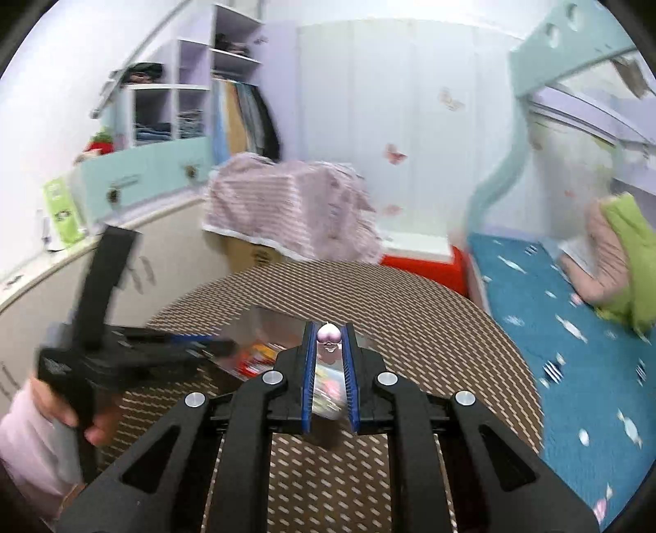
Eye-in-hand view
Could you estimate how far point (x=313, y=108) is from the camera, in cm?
Roughly 140.0 centimeters.
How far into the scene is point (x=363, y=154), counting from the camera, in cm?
Roughly 144.8 centimeters.
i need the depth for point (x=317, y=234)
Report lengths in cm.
Roughly 108.1 centimeters.
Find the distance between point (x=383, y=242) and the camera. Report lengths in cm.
Roughly 143.3 centimeters.
